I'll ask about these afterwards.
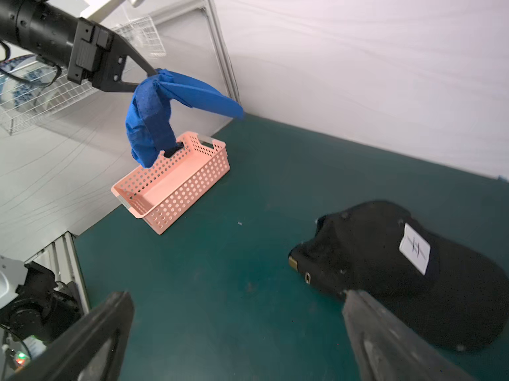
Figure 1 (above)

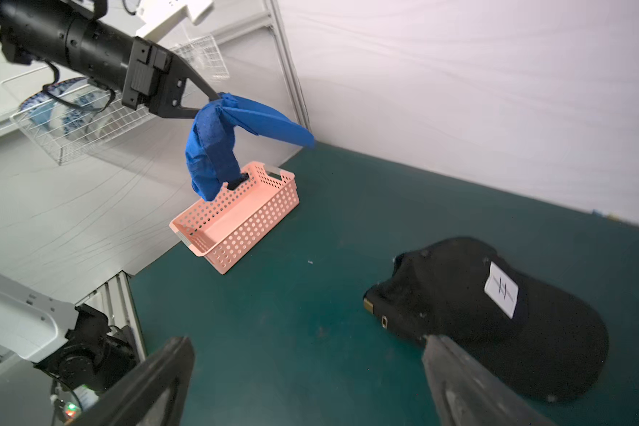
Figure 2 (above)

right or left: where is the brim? right
